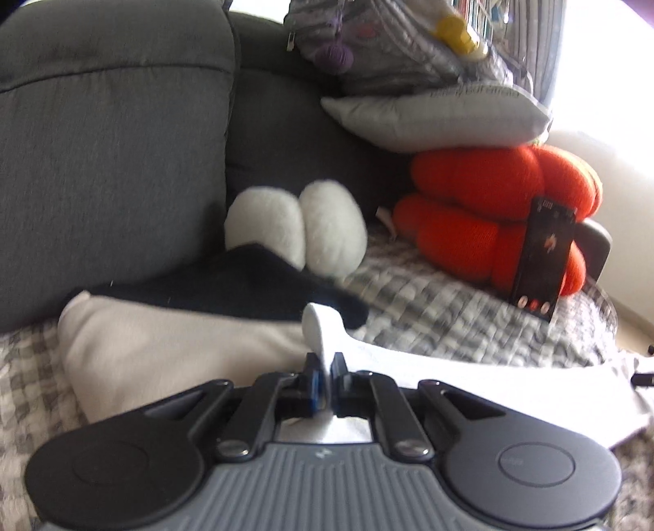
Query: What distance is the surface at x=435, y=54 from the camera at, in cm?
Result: Its depth is about 32.3 cm.
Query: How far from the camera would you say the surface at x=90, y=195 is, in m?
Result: 0.209 m.
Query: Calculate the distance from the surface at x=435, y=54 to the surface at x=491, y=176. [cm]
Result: roughly 19.9 cm
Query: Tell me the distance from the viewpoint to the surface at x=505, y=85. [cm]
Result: 29.4 cm from the camera.
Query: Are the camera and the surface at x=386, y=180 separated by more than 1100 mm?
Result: nope
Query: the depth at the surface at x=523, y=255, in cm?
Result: It's roughly 32.5 cm from the lens.
